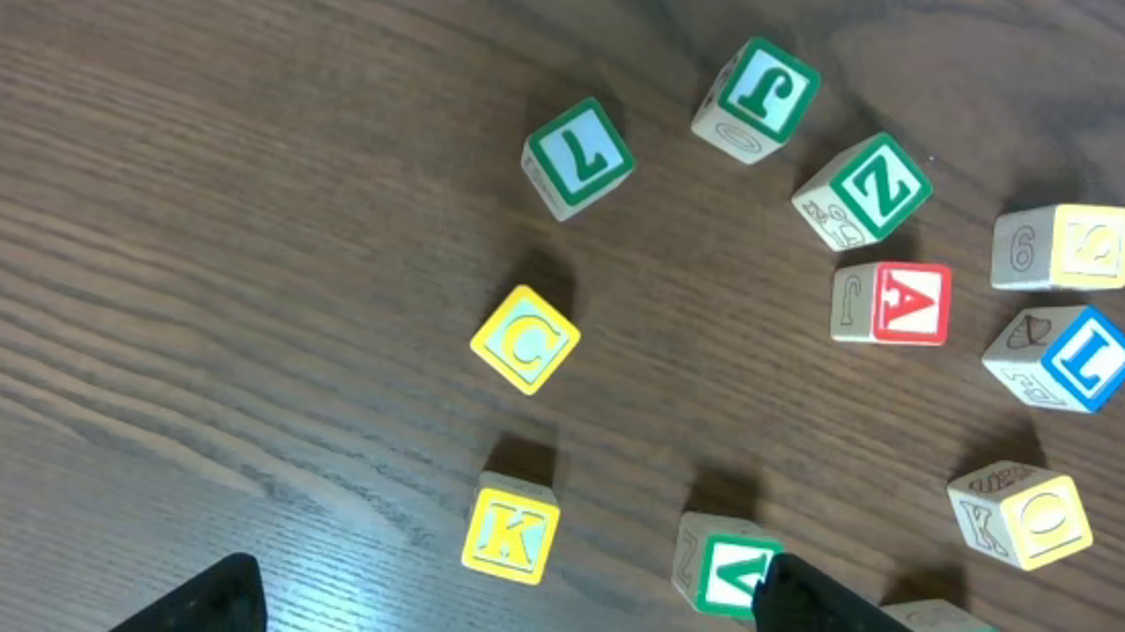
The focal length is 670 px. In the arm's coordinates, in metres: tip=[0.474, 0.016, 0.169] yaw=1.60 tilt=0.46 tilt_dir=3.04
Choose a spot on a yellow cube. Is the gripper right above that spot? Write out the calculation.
Yellow cube: pixel (526, 338)
Spot straight below the gripper: (475, 440)
Gap right in the picture ~ 0.018 m
Gap up in the picture ~ 0.041 m
Picture right, in the arm's axes = (cos(yaw), sin(yaw)) = (cos(1.60), sin(1.60)) = (-0.029, 1.000)
Picture up, in the arm's axes = (-sin(yaw), cos(yaw)) = (-1.000, -0.029)
Move = gap right * picture right + gap up * picture up = 0.018 * (-0.029, 1.000) + 0.041 * (-1.000, -0.029) = (-0.042, 0.017) m
Target = tip + move = (0.474, 0.016) + (-0.042, 0.017) = (0.432, 0.033) m
Length of the move = sqrt((-0.042)**2 + 0.017**2) = 0.045 m
Lined up (within 0.02 m)? 0.045 >= 0.02, so no
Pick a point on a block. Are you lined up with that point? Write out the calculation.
Block: pixel (1062, 356)
Spot straight below the gripper: (475, 440)
Gap right in the picture ~ 0.221 m
Gap up in the picture ~ 0.037 m
Picture right, in the arm's axes = (cos(yaw), sin(yaw)) = (cos(1.60), sin(1.60)) = (-0.029, 1.000)
Picture up, in the arm's axes = (-sin(yaw), cos(yaw)) = (-1.000, -0.029)
Move = gap right * picture right + gap up * picture up = 0.221 * (-0.029, 1.000) + 0.037 * (-1.000, -0.029) = (-0.043, 0.220) m
Target = tip + move = (0.474, 0.016) + (-0.043, 0.220) = (0.431, 0.236) m
Length of the move = sqrt((-0.043)**2 + 0.220**2) = 0.224 m
Lined up (within 0.02 m)? 0.224 >= 0.02, so no
